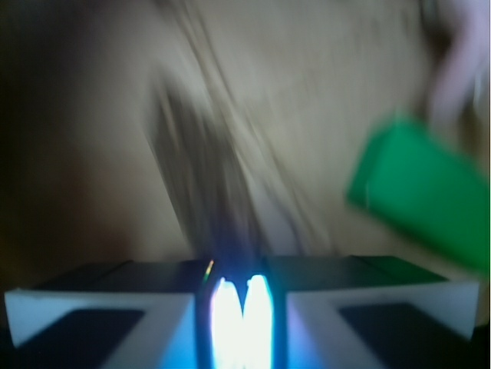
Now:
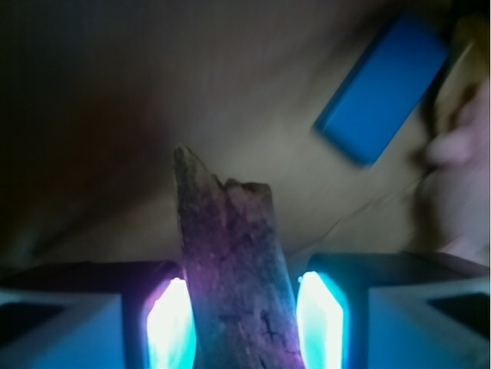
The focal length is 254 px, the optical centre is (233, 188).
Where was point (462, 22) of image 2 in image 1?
out of view
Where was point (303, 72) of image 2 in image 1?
out of view
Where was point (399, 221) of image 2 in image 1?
[397, 76]
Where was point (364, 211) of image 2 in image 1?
[351, 67]
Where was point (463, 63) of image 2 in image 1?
out of view
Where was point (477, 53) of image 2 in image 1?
out of view
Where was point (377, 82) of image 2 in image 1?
out of view
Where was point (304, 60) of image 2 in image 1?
out of view
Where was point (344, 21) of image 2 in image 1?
out of view
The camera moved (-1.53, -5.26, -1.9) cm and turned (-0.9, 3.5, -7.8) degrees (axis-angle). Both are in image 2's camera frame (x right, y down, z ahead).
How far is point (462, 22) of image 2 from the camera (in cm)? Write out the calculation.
In image 1: out of view, so can't triangulate
Depth ≈ 9.7 cm
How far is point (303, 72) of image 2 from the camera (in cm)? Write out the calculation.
In image 1: out of view, so can't triangulate
Depth ≈ 10.7 cm
